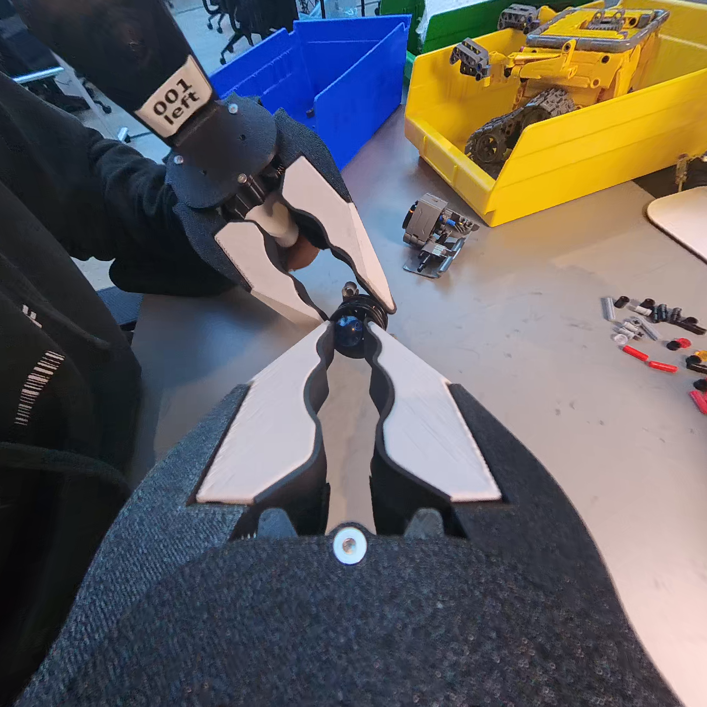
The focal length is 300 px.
The yellow bin at pixel (573, 153) vs the blue bin at pixel (344, 88): is the first one farther from the camera? True or false? false
Which is further into the scene, the small grey sub-assembly at pixel (432, 233) or the spot at pixel (260, 409)? small grey sub-assembly at pixel (432, 233)
Need depth of the yellow tracked model at pixel (555, 76) from the camera. Report lengths in inches. Leave out the unit. 11.0
Check whether the distance from the camera to the spot at pixel (615, 688) is below 0.6 inches. True or false? false
Looking at this photo, what's the depth of the spot at pixel (123, 121), in inches? Leave out the unit. 103.6
Give the depth of the spot at pixel (336, 23) relative to the camera. Report lengths in inches. Leave out the unit. 18.9
